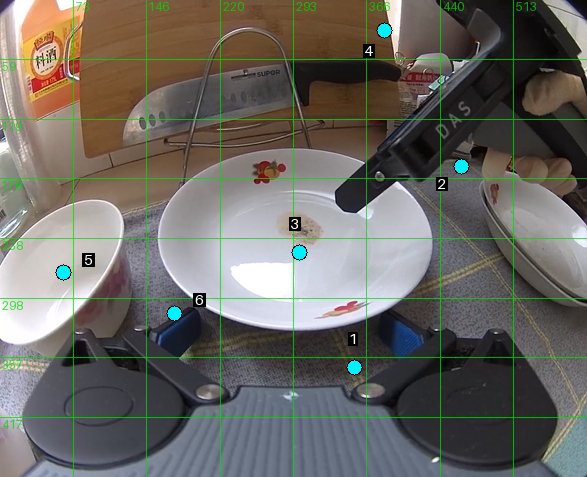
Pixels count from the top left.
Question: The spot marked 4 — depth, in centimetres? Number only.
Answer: 23.6

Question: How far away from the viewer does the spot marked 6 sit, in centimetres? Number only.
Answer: 14.8

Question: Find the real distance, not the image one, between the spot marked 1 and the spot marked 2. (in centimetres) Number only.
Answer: 31.5

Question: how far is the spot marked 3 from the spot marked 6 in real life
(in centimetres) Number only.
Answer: 9.0

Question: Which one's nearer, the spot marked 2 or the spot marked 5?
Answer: spot marked 5

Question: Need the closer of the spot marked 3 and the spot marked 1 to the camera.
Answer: spot marked 1

